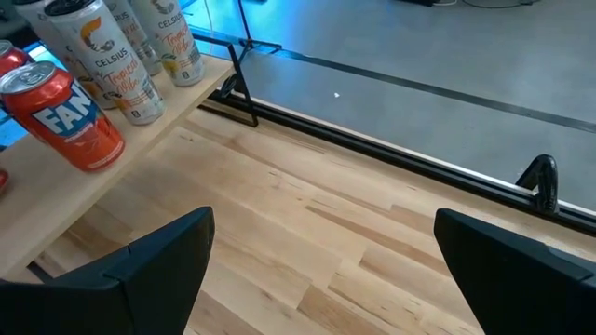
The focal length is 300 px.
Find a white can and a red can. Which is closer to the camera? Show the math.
White can: pixel (128, 18), depth ≈ 42.3 cm
Red can: pixel (50, 105), depth ≈ 29.6 cm
Compare the depths: 29.6 < 42.3
Answer: red can
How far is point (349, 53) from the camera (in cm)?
224.4
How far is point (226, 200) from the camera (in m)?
0.508
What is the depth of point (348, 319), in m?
0.374
